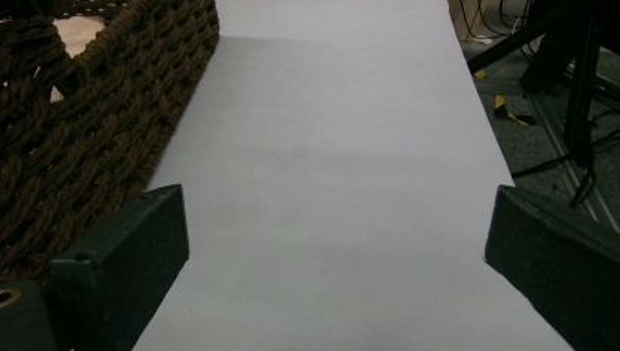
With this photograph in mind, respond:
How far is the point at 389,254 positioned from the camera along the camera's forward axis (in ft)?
0.51

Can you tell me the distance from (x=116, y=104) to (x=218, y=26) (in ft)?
0.49

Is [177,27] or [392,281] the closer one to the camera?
[392,281]

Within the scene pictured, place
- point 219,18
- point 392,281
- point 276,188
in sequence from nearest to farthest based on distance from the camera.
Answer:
point 392,281
point 276,188
point 219,18

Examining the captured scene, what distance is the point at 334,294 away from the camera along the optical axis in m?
0.14

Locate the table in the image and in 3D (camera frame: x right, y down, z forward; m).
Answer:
(335, 146), at (0.016, -0.018, 0.201)

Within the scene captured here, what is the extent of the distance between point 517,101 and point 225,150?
52.01 inches

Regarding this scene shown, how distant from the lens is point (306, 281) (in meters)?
0.15

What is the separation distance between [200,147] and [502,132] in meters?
1.17

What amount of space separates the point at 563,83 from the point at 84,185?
1.53 meters

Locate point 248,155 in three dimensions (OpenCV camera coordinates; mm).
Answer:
(-37, -12, 197)

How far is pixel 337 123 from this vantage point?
8.40 inches

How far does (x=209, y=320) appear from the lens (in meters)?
0.14

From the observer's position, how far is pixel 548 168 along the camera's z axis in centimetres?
101.1

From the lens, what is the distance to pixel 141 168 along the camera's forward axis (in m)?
0.18

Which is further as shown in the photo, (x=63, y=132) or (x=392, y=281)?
(x=392, y=281)

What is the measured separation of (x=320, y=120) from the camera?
216 mm

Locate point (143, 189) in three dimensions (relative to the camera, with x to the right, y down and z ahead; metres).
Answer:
(-0.092, 0.008, 0.179)
